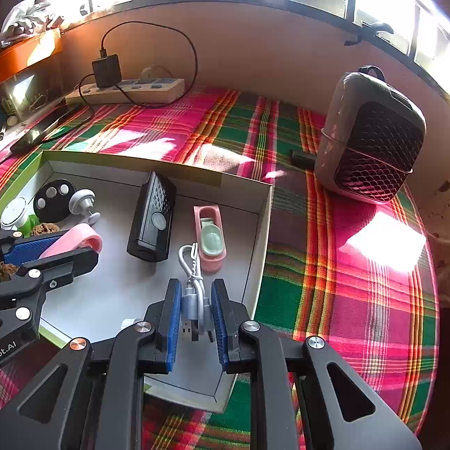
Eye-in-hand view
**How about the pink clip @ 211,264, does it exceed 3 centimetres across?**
no

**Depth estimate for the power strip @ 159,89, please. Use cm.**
I'd estimate 28.9 centimetres.

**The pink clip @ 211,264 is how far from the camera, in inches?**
Looks like 5.5 inches.

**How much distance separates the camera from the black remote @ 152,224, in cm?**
The depth is 14.0 centimetres.

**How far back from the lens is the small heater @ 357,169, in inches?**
The camera is 5.9 inches from the small heater @ 357,169.

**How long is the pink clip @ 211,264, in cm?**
About 4.6 centimetres.

